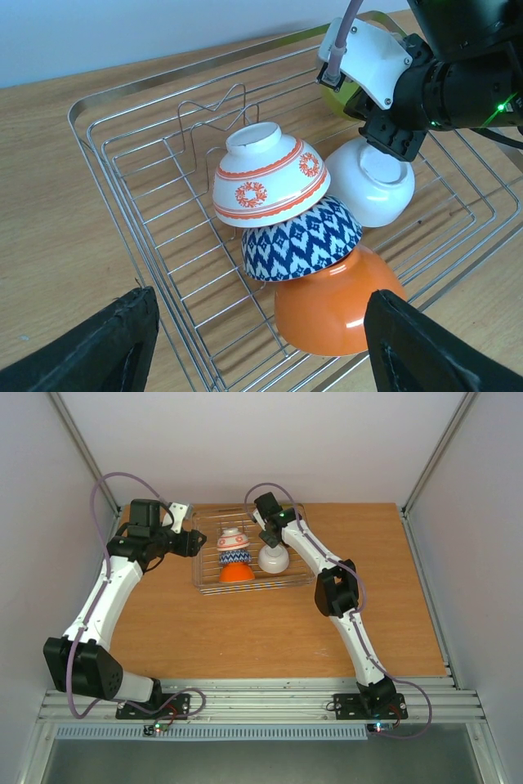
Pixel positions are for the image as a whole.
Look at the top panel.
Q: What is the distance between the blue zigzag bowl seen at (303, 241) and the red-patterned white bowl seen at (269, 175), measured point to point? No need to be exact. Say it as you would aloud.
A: Six centimetres
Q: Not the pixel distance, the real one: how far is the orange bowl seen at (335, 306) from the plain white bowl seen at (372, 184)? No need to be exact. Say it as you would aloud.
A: Fifteen centimetres
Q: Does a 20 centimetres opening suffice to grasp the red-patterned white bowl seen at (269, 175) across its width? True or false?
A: True
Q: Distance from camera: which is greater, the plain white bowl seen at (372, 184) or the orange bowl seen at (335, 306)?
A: The plain white bowl
